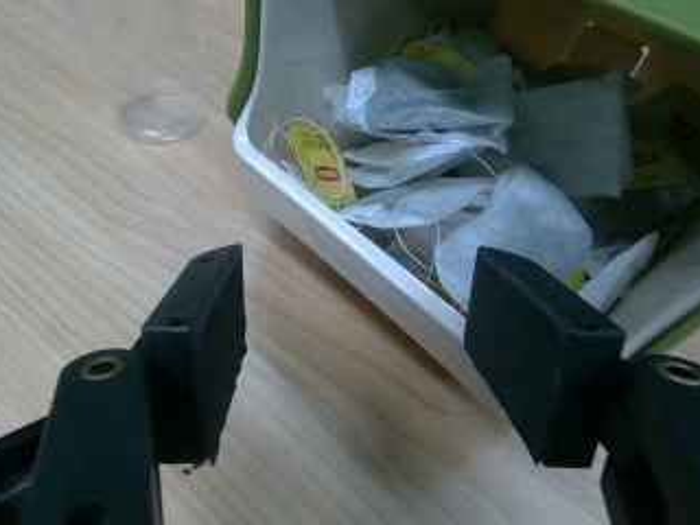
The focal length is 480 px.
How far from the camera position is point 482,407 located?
180mm

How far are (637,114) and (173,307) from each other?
0.191 metres

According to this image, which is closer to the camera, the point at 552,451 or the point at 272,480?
the point at 552,451

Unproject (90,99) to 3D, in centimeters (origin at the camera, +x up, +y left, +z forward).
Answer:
(9.3, 14.7, 25.7)

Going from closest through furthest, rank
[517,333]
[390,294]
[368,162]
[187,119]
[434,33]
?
[517,333], [390,294], [368,162], [434,33], [187,119]

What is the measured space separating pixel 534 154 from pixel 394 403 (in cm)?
10.5

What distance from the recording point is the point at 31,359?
165mm

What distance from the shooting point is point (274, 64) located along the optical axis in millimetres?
159

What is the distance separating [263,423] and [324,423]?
0.071 ft

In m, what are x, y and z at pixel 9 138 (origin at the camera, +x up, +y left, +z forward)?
(0.064, 0.175, 0.230)

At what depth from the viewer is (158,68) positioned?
0.213 meters

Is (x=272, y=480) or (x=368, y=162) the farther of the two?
(x=368, y=162)

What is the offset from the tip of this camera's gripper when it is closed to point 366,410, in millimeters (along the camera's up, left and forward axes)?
(-47, -6, 61)

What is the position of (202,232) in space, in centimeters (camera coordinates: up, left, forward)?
(1.3, 6.7, 21.1)

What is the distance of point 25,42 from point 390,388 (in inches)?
11.98

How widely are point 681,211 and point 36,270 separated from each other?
0.243 metres

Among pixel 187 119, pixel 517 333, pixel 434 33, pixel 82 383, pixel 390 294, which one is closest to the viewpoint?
pixel 82 383

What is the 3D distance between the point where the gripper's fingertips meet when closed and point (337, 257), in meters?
0.043

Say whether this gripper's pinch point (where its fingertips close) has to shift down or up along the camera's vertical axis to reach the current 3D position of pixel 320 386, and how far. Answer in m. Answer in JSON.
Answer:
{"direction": "down", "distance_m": 0.039}

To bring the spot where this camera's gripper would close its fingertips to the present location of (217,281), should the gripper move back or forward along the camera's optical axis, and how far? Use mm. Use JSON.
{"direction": "back", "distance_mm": 30}

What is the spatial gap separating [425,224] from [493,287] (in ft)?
0.228

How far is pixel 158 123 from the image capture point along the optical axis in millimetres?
237

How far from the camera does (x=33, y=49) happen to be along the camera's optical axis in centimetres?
27.8

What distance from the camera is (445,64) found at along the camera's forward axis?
0.188 m

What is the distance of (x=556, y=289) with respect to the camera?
8.4 cm

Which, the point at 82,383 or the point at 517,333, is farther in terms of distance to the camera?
the point at 517,333

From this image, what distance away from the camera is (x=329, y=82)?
0.183m
